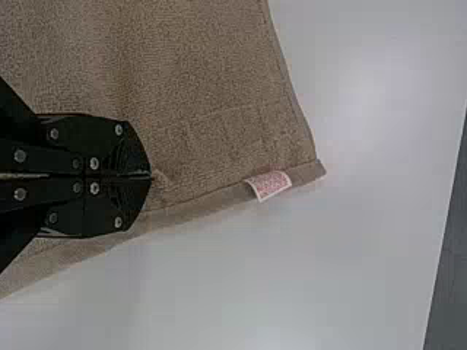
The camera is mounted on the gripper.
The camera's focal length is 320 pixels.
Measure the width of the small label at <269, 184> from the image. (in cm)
1.8
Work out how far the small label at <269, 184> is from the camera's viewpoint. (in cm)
23.7
